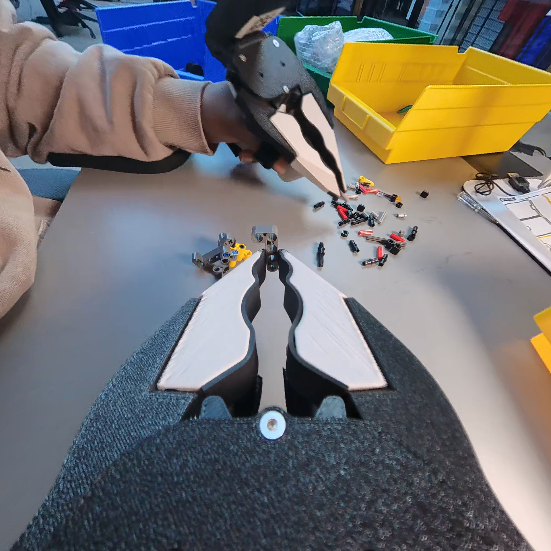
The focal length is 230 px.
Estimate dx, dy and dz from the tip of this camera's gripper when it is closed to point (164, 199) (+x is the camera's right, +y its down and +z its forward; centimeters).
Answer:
(-13.0, -7.5, 11.9)

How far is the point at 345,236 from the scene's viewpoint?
0.257m

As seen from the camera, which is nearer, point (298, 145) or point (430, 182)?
point (298, 145)

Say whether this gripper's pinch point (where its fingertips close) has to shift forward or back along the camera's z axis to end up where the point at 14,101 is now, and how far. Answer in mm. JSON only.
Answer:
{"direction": "forward", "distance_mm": 89}

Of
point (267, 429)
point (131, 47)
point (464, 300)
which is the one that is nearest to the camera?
point (267, 429)

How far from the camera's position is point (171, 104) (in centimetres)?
24.7

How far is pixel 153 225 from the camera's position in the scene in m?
0.245

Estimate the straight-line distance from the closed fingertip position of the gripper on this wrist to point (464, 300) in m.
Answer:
0.195

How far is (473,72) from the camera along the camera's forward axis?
44.4 cm

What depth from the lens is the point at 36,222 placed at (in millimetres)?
232

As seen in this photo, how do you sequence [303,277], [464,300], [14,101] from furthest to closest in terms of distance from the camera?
1. [14,101]
2. [464,300]
3. [303,277]

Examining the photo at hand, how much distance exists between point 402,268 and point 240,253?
0.542ft

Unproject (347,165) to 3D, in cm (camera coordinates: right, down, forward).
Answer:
(11.0, -16.8, 35.2)

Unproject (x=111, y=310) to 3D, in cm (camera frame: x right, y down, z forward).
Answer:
(-13.1, 2.8, 18.5)

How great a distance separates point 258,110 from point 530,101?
41.3cm

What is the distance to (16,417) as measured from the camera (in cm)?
14.1

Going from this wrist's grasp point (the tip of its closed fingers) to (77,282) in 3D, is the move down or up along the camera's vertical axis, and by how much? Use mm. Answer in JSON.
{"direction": "down", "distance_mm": 20}

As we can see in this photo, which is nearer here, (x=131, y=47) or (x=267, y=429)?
(x=267, y=429)

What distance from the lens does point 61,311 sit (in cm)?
18.2

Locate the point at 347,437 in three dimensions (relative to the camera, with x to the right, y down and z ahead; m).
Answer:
(0.015, 0.035, 0.050)

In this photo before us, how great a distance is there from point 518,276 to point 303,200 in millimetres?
245

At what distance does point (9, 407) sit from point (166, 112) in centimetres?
28.4

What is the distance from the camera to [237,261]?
0.223 m

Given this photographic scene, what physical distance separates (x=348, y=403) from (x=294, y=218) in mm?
231

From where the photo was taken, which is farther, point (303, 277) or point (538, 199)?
point (538, 199)

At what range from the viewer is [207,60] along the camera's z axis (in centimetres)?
35.4

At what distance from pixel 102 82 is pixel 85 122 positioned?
4.5cm
